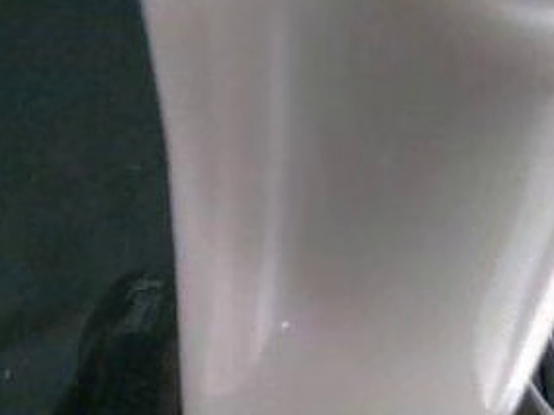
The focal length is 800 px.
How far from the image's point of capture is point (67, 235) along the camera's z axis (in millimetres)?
348

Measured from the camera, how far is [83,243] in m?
0.345

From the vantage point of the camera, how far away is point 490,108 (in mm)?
57

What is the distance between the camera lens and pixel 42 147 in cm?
37.0

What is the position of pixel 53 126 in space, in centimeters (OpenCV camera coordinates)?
(-10.8, -3.8, 37.4)

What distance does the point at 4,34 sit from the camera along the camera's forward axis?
0.403 meters

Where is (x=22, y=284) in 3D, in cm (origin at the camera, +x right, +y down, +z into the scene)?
(-11.4, 3.5, 34.3)

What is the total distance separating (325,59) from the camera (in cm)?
5.6

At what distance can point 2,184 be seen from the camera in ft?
1.200

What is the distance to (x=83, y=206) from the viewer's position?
0.353m

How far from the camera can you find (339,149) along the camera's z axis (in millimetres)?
58

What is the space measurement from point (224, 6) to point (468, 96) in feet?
0.061

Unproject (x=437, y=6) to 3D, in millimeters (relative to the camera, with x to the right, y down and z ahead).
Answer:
(11, -13, 54)
